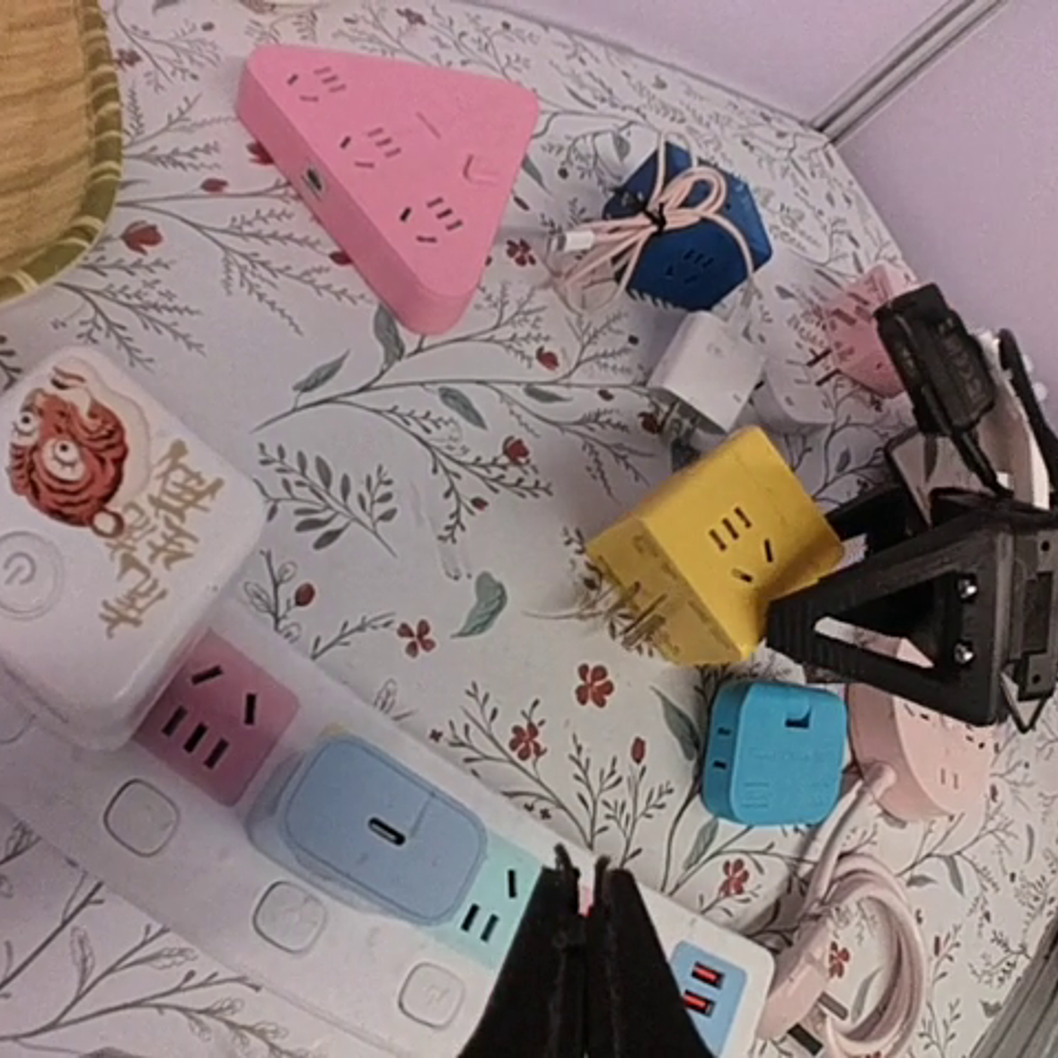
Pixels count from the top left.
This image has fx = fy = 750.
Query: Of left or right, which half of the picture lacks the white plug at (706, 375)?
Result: Left
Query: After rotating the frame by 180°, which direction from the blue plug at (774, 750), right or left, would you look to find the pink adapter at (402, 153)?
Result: Right
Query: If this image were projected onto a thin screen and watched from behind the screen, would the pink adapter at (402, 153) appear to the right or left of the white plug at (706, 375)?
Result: Right
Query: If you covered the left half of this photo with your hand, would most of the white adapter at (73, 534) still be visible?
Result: No
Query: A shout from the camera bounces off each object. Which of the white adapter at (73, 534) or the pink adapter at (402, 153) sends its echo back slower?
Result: The pink adapter
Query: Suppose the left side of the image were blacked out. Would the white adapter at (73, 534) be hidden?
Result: Yes
